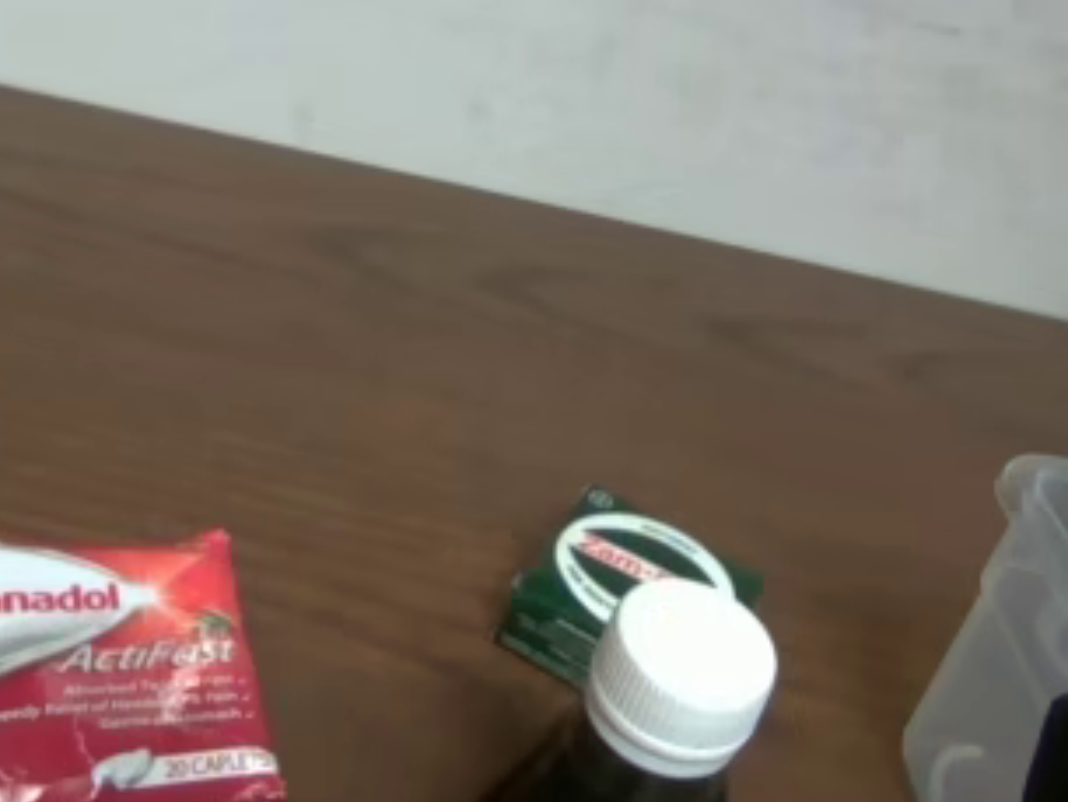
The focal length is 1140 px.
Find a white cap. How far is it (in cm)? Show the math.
Pixel: (684, 653)
Edges: (637, 764), (723, 592)
Size in the image = sqrt((723 - 637)^2 + (764 - 592)^2) = 192 px
Real size: about 3.4 cm
Distance from the camera = focal length * real size / size in the image = 1140 * 3.4 / 192 = 20.2 cm
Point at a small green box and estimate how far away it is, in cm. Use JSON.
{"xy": [614, 548], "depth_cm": 34.8}
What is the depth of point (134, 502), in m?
0.357
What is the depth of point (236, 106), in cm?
59.5
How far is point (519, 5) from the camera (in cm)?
56.4
